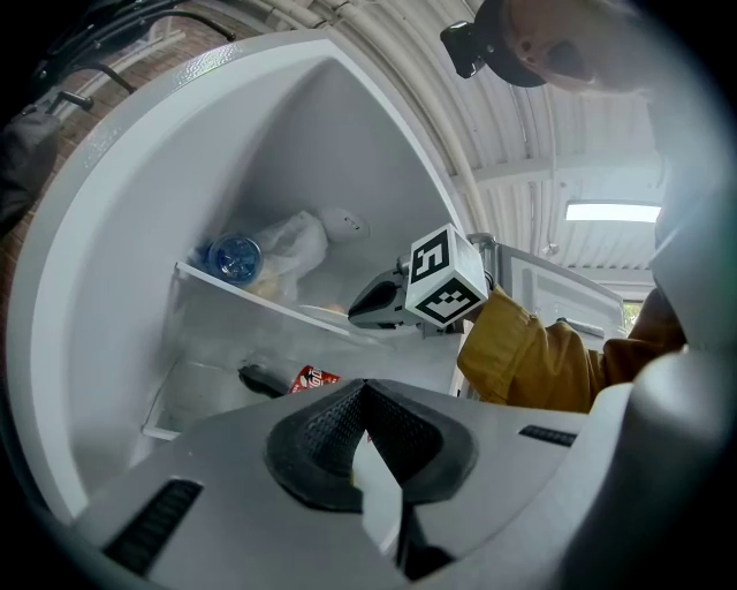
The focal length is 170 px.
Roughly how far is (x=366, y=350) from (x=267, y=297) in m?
0.275

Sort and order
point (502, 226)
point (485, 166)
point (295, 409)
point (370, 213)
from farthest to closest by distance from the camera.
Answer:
point (502, 226)
point (485, 166)
point (370, 213)
point (295, 409)

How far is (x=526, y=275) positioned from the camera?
261 mm

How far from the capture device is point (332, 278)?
58.5 cm

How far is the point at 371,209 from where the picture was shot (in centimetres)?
28.5

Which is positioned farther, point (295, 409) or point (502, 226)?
point (502, 226)

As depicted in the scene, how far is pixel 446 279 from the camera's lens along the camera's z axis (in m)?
0.144

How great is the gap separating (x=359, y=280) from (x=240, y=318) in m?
0.367

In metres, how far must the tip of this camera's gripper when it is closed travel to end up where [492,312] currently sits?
0.170

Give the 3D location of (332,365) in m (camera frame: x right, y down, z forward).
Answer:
(-0.102, 0.213, 0.496)

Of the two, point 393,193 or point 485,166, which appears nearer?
point 393,193

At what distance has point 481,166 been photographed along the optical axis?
108.4cm

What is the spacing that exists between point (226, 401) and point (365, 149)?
24.48 inches

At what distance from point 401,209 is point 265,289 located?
27.8cm

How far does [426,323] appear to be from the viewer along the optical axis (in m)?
0.201

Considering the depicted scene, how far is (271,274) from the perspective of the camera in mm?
295

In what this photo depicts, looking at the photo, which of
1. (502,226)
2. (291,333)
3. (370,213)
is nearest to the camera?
(370,213)

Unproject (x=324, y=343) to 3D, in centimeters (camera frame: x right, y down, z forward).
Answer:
(-13.8, 16.0, 55.2)

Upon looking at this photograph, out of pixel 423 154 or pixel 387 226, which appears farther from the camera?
pixel 387 226

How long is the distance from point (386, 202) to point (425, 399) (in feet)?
0.899

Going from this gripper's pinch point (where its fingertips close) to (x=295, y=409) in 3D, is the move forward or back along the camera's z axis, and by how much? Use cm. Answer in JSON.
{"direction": "back", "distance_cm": 4.0}

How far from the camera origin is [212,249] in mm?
170

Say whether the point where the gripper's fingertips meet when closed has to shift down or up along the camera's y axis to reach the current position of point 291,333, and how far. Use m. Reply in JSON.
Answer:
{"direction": "down", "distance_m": 0.061}

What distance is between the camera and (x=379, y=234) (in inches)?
13.75

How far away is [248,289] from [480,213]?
1706 mm

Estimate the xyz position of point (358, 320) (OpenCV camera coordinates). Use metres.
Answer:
(-0.011, 0.039, 0.264)

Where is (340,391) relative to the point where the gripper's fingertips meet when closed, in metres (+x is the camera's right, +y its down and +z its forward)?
(-0.023, 0.002, -0.018)
